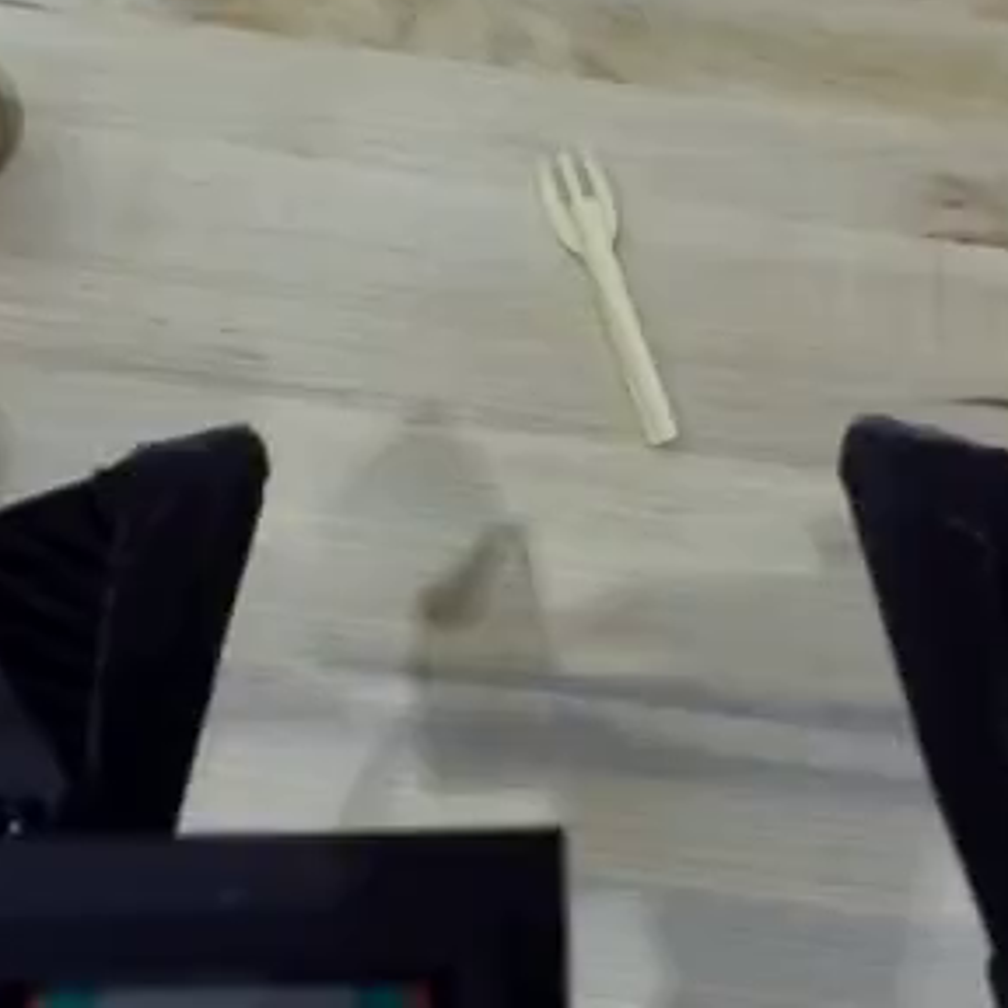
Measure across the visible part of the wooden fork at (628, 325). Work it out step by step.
Physical size: about 11.6 cm
Endpoints: (558, 148), (675, 440)
Apparent size = sqrt((675 - 558)^2 + (440 - 148)^2) = 315 px
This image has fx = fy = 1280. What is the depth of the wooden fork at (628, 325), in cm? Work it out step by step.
Depth = focal length * physical size / apparent size = 1280 * 11.6 / 315 = 47.1 cm
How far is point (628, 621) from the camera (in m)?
0.443
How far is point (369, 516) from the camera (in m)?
0.448
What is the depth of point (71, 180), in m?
0.469
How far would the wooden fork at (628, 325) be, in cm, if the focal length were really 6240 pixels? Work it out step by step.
Depth = focal length * physical size / apparent size = 6240 * 11.6 / 315 = 229.8 cm
